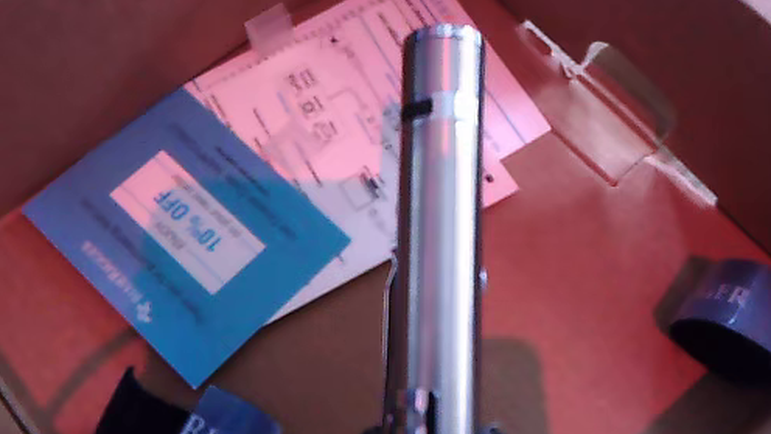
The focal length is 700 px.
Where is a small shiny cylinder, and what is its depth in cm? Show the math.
Position in the image: (434, 311)
Opposite edges: (388, 322), (477, 324)
Size in pixels = √((477 - 388)² + (324 - 322)²) = 89 px
Real size ≈ 1.6 cm
Distance from the camera = focal length · real size / size in pixels = 700 · 1.6 / 89 = 12.6 cm
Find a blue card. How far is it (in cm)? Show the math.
Position in the image: (174, 220)
Opposite edges: (109, 300), (257, 157)
Size in pixels = √((257 - 109)² + (300 - 157)²) = 206 px
Real size ≈ 6.1 cm
Distance from the camera = focal length · real size / size in pixels = 700 · 6.1 / 206 = 20.7 cm
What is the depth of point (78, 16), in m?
0.180
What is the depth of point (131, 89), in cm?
21.3
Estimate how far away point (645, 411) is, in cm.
20.1
